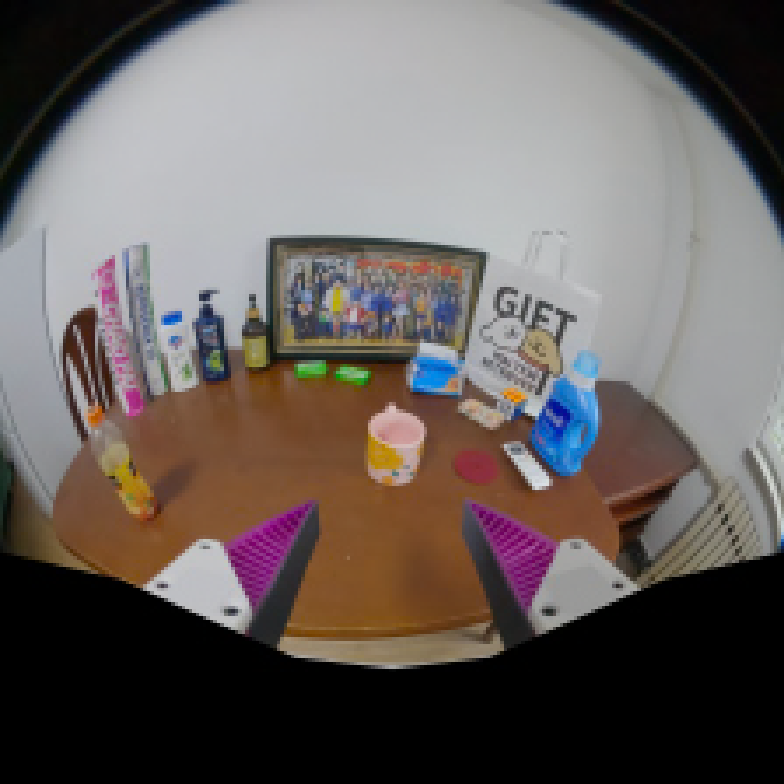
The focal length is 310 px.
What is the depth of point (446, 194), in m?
0.744
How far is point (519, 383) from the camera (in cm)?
72.7
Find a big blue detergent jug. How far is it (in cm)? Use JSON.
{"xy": [565, 432], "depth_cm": 54.3}
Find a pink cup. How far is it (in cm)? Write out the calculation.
Location: (386, 428)
Opposite edges: (397, 411), (397, 484)
Span in the image = 484 - 411 = 73 px
Physical span: about 12.9 cm
Distance from the camera = focal length * physical span / span in the image = 310 * 12.9 / 73 = 54.8 cm
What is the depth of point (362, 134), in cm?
61.6
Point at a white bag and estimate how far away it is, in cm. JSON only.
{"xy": [530, 327], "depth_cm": 66.6}
